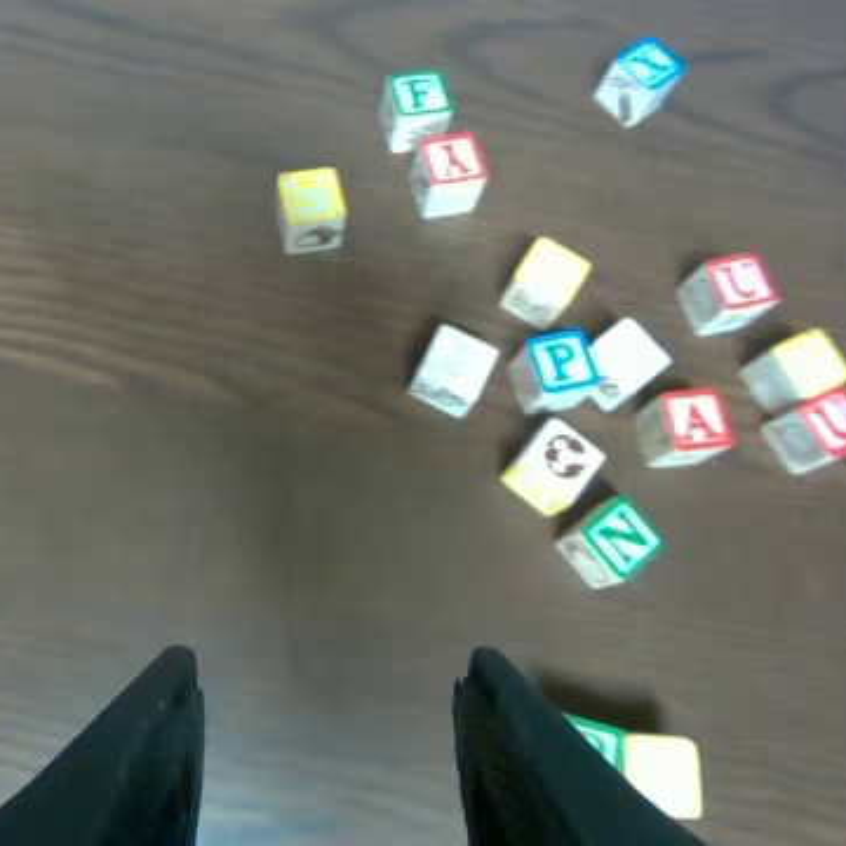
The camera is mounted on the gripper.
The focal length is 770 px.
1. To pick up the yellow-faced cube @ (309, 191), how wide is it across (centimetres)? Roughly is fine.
3 centimetres.
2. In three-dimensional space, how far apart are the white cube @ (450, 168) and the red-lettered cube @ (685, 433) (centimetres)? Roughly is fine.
18 centimetres.
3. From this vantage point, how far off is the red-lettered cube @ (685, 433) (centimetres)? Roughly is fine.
36 centimetres.
